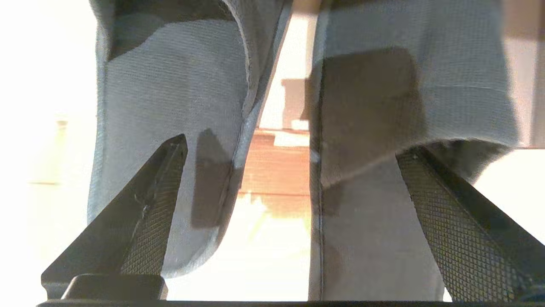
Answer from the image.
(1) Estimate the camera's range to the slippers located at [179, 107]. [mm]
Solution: 136
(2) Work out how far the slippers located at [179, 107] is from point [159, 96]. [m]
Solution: 0.011
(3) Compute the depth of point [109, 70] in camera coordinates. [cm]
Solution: 13.8
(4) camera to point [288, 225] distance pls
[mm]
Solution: 251
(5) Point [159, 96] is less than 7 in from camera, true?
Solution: yep
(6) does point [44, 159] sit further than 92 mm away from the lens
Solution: yep
